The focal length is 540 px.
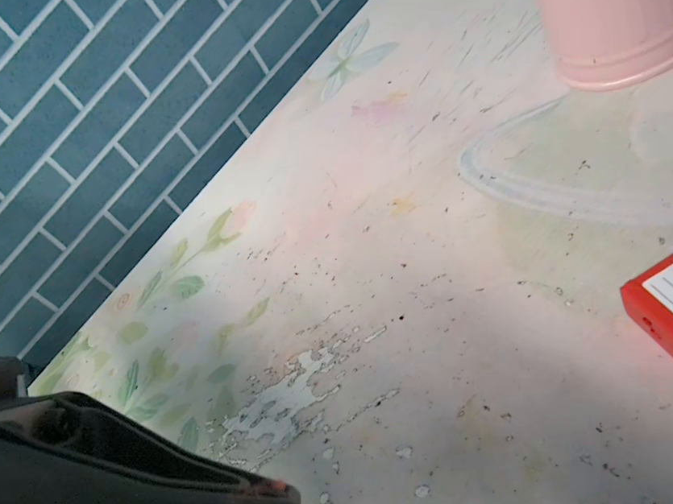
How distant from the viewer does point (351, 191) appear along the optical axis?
46.1cm

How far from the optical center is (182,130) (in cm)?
66.7

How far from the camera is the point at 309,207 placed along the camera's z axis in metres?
0.479

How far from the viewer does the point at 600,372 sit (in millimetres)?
259

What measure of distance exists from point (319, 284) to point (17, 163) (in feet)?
1.288

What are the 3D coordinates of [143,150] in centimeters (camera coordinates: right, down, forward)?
(-23.0, -10.9, 64.8)

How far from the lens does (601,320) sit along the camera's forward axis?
275mm

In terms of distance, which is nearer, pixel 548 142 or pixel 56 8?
pixel 548 142

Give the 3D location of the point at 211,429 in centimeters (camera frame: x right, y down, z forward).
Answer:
(-9.0, 12.0, 37.0)

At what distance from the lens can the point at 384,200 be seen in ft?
1.405

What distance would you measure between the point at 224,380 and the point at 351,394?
118 millimetres

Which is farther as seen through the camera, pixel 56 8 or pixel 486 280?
pixel 56 8

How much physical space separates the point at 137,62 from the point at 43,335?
32.5cm

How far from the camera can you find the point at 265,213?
20.32 inches

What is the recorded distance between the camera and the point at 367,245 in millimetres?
405

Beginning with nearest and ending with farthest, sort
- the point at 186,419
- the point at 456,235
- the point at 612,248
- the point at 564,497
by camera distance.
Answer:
the point at 564,497, the point at 612,248, the point at 456,235, the point at 186,419

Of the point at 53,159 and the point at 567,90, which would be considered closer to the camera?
the point at 567,90

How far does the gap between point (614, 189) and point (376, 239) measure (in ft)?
0.479

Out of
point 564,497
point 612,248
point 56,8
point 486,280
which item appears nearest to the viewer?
point 564,497

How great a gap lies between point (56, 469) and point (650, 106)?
35.8 cm

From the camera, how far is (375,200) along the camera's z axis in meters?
0.435

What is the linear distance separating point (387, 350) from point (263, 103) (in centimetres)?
46.0

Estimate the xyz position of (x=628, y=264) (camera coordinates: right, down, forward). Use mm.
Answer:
(140, 9, 289)
